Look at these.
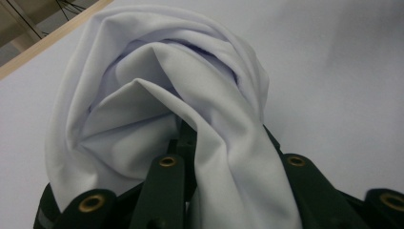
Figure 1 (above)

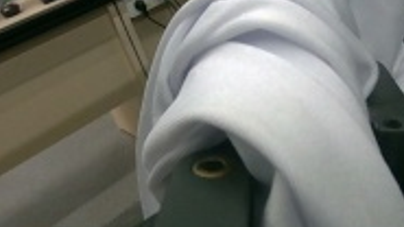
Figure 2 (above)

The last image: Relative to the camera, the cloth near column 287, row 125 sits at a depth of 7.3 centimetres.
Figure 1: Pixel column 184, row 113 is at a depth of 8.3 centimetres.
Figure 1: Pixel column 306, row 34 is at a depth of 21.8 centimetres.
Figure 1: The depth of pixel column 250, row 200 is 6.4 centimetres.
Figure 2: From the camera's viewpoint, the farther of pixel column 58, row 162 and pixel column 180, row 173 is pixel column 58, row 162.
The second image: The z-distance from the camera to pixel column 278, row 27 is 8.4 centimetres.
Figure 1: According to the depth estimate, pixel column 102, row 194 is 6.3 centimetres from the camera.
